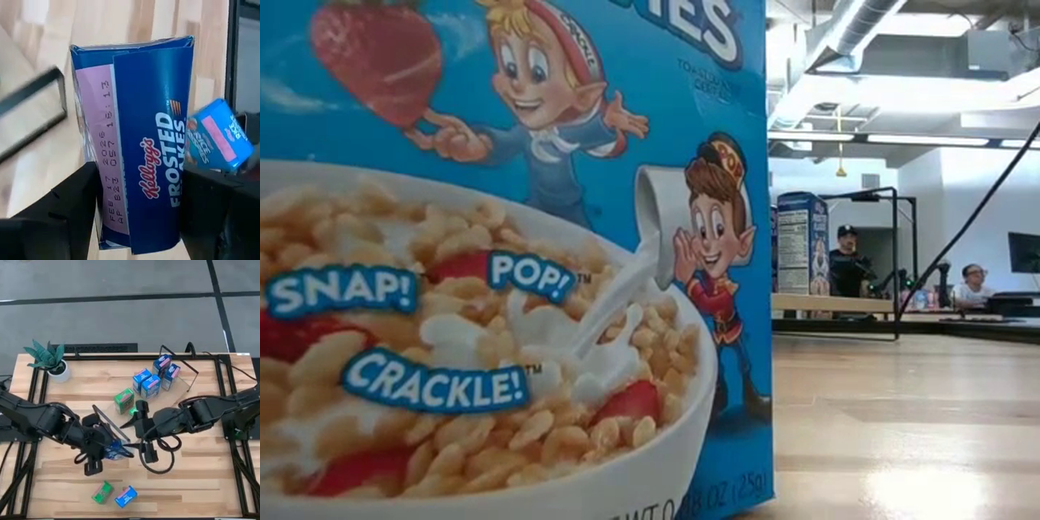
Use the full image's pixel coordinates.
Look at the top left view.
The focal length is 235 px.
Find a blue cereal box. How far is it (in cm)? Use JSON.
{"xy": [138, 137], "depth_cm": 8.2}
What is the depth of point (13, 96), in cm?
17.9
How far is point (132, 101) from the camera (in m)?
0.080
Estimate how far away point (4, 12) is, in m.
0.383
